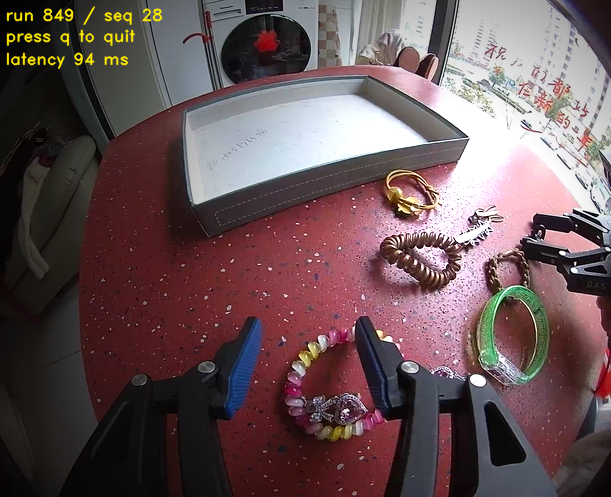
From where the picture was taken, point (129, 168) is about 234mm away.
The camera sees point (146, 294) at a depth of 147mm.
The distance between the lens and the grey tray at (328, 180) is 169mm.
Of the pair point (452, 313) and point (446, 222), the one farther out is point (446, 222).
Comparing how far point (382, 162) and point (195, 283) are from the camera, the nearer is point (195, 283).
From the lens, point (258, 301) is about 144mm away.
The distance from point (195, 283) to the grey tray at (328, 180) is 123mm.
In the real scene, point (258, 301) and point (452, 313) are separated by 131mm, point to point.
